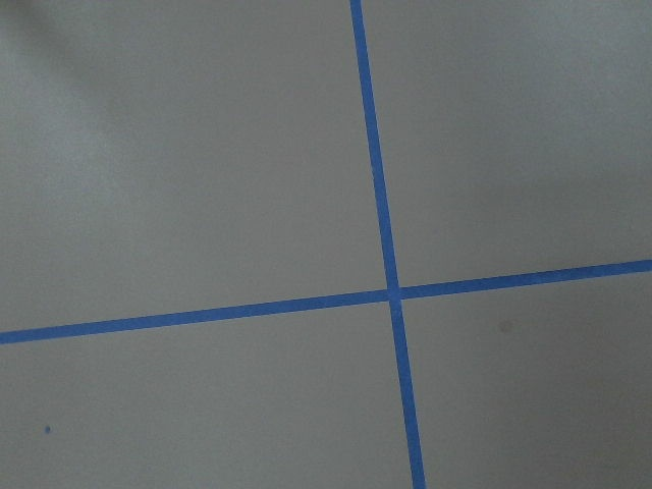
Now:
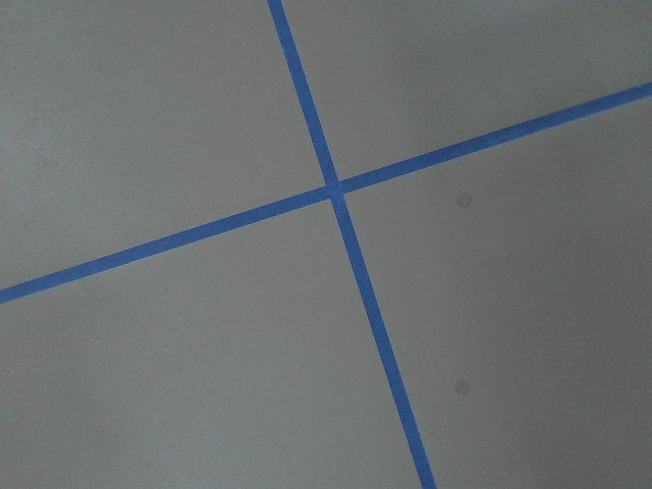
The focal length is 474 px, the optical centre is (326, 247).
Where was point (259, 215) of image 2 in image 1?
[324, 303]
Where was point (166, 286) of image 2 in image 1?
[231, 349]
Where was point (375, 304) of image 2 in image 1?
[412, 403]
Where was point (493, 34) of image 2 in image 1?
[552, 189]
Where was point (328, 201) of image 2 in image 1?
[387, 302]
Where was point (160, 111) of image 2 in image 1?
[258, 198]
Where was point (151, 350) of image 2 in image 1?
[205, 404]
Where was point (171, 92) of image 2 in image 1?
[271, 184]
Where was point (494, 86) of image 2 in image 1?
[547, 232]
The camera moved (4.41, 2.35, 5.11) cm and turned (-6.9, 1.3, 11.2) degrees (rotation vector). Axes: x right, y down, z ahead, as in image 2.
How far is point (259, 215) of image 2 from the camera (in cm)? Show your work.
Match in image 1: (324, 303)
Lens distortion: small
Without the rotation = (324, 303) rotated by (6.9, -1.3, -11.2) degrees = (319, 246)
Shift in x = 319 - 259 = 60 px
Pixels from centre = 319 - 326 = -7 px
Depth = (focal length · move right - pixels from centre · move ahead) / shift = (474 · 4.41 - (-7) · 5.11) / 60 = (2090.34 - (-35.77)) / 60 = 2126.11 / 60 = 35.4 cm
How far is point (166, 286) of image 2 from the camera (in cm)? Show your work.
Match in image 1: (231, 349)
Lens distortion: small
Without the rotation = (231, 349) rotated by (6.9, -1.3, -11.2) degrees = (238, 308)
Shift in x = 238 - 166 = 72 px
Pixels from centre = 238 - 326 = -88 px
Depth = (focal length · move right - pixels from centre · move ahead) / shift = (474 · 4.41 - (-88) · 5.11) / 72 = (2090.34 - (-449.68)) / 72 = 2540.02 / 72 = 35.3 cm
